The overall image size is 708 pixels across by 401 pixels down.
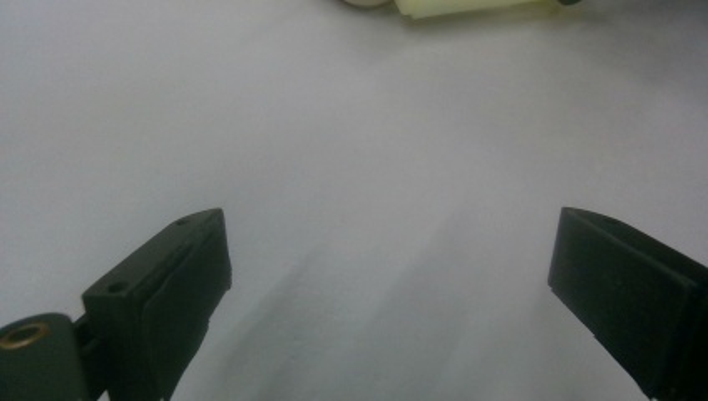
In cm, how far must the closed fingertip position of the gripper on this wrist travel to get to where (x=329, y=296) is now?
3.4

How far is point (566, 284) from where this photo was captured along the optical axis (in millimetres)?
88

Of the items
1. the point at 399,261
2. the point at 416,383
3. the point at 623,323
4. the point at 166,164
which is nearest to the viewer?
the point at 623,323

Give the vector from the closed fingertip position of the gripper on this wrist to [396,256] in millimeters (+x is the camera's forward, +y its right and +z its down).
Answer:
(21, 6, 13)

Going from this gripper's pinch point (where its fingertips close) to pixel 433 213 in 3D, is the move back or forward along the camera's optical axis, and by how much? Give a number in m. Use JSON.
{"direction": "forward", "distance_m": 0.031}

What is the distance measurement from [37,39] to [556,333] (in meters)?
0.290

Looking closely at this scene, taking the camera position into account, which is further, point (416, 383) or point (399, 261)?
point (399, 261)

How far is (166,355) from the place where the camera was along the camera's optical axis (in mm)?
64

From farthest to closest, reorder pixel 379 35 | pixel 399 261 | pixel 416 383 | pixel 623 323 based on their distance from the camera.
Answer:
1. pixel 379 35
2. pixel 399 261
3. pixel 416 383
4. pixel 623 323

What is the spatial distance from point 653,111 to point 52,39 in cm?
32.0

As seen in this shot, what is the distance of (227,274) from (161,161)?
8.9cm

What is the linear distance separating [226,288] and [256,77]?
0.423 feet

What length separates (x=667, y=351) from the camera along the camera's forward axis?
6.3cm

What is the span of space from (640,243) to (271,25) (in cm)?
20.6

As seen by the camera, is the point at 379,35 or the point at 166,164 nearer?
the point at 166,164

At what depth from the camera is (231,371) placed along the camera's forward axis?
0.114m

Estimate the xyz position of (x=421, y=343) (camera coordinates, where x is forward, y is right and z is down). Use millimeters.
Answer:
(119, 22, 47)

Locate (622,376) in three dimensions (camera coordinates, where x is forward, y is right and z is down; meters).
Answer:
(0.114, 0.085, 0.056)

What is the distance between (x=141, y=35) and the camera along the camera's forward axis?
203 mm

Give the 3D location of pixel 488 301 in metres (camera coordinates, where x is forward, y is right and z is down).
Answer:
(0.126, 0.047, 0.035)

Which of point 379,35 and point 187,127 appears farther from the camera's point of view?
point 379,35

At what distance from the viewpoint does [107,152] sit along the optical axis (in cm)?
15.9

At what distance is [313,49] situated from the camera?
19.8cm

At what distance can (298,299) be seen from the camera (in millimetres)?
126

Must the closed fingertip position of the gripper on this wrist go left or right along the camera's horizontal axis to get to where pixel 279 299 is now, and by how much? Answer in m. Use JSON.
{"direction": "left", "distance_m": 0.036}

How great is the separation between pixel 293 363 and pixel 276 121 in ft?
0.347

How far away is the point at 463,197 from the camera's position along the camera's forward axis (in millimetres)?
149
